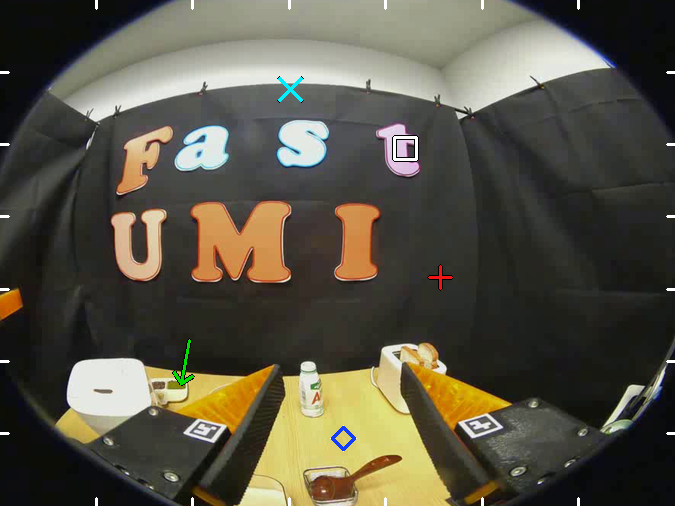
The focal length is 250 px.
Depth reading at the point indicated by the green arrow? 58.6 centimeters
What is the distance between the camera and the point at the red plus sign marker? 93.8 centimeters
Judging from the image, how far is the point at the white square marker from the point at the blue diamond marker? 118.1 centimeters
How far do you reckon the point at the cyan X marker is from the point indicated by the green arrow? 138.6 centimeters
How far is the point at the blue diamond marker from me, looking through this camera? 40.5 centimeters
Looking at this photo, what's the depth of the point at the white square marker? 95.9 centimeters
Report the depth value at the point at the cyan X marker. 84.3 centimeters
